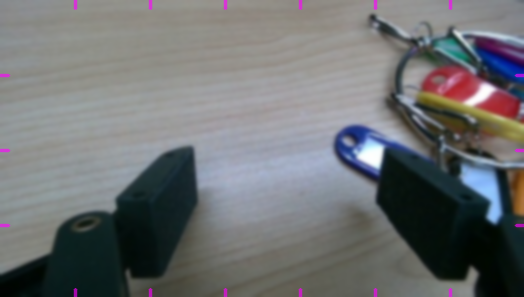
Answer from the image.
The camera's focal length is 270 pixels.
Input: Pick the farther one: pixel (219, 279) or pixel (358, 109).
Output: pixel (358, 109)
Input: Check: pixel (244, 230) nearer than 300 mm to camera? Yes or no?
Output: Yes
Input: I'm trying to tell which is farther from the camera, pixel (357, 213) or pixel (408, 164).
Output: pixel (357, 213)
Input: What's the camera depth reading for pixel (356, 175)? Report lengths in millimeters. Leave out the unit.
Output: 118
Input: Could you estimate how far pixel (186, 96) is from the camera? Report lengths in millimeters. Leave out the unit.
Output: 131
